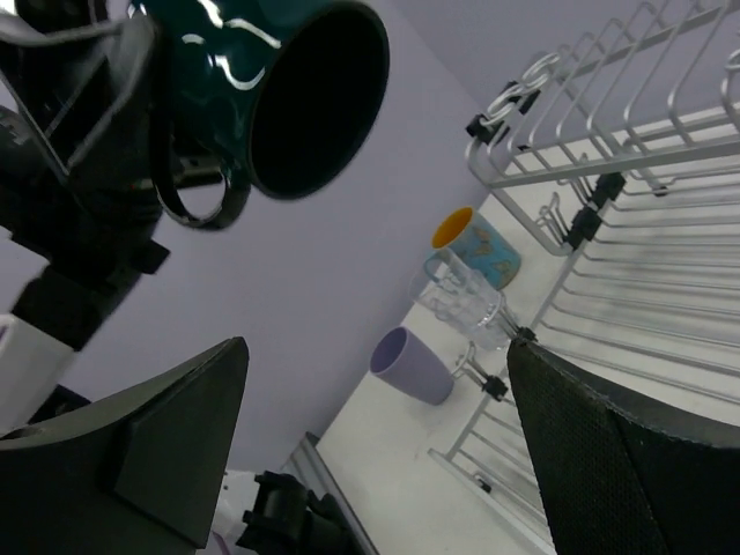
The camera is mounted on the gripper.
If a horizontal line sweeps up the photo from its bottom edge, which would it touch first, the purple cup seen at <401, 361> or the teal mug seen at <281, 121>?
the purple cup

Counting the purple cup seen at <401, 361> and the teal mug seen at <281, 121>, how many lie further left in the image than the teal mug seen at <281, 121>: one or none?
none

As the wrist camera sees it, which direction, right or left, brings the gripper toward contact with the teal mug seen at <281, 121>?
left

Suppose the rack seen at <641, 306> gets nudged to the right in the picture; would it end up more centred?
no

